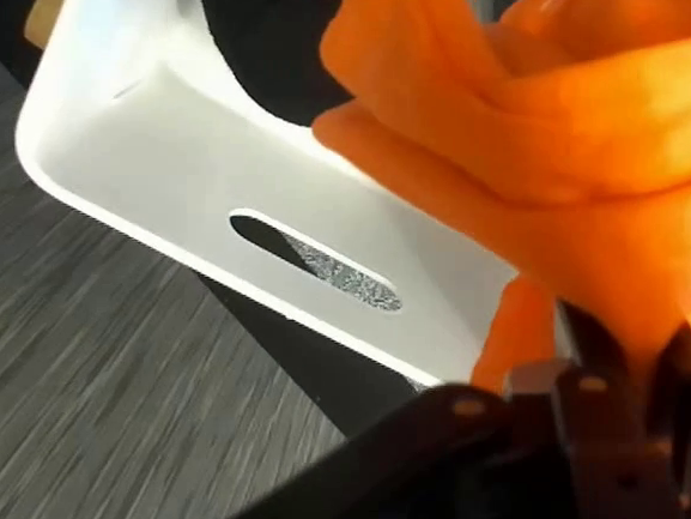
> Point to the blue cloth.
Blue cloth not found.
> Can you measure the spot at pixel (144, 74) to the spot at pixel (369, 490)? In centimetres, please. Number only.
44.1
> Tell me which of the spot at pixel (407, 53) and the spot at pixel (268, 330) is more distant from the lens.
spot at pixel (268, 330)
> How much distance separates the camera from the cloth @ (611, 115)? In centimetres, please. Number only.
14.0
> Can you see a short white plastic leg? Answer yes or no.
No.
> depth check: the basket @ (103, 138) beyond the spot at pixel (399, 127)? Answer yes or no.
Yes.
